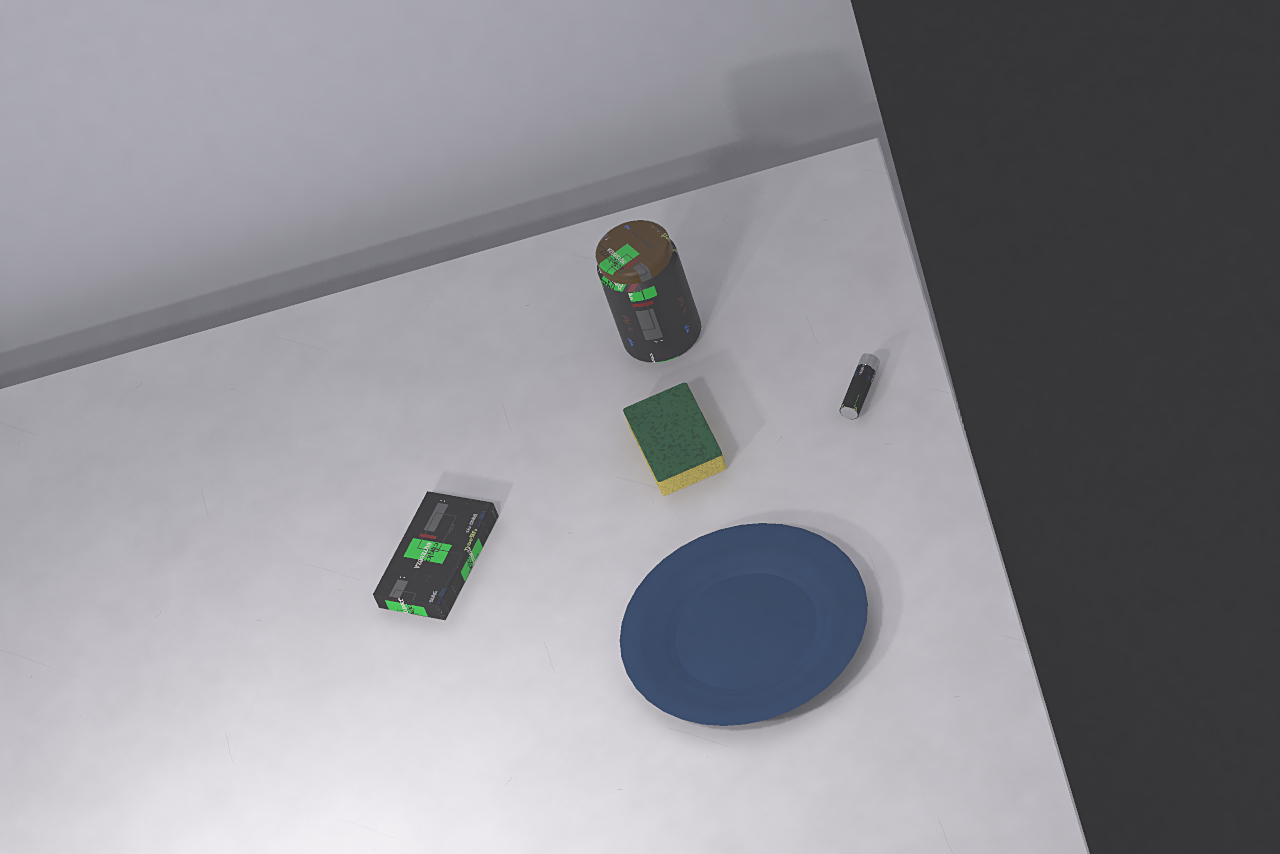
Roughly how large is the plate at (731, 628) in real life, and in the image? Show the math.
Real size ≈ 21.9 cm
Edge pixels: (625, 667), (862, 581)
Size in pixels = √((862 − 625)² + (667 − 581)²) = 252 px
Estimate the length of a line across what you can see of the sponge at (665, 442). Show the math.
Real size ≈ 6.6 cm
Edge pixels: (642, 454), (707, 423)
Size in pixels = √((707 − 642)² + (454 − 423)²) = 72 px
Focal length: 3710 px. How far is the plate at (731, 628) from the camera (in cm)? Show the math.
Distance = focal length × real size ÷ size in pixels = 3710 × 21.9 ÷ 252 = 322.4 cm
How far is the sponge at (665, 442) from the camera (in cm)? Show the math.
Distance = focal length × real size ÷ size in pixels = 3710 × 6.6 ÷ 72 = 340.1 cm
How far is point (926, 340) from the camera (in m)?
3.421
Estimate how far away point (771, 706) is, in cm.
317.1
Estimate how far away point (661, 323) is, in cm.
343.7
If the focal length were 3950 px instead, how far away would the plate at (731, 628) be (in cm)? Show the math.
Distance = focal length × real size ÷ size in pixels = 3950 × 21.9 ÷ 252 = 343.3 cm
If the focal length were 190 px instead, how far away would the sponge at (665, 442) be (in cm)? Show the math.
Distance = focal length × real size ÷ size in pixels = 190 × 6.6 ÷ 72 = 17.4 cm
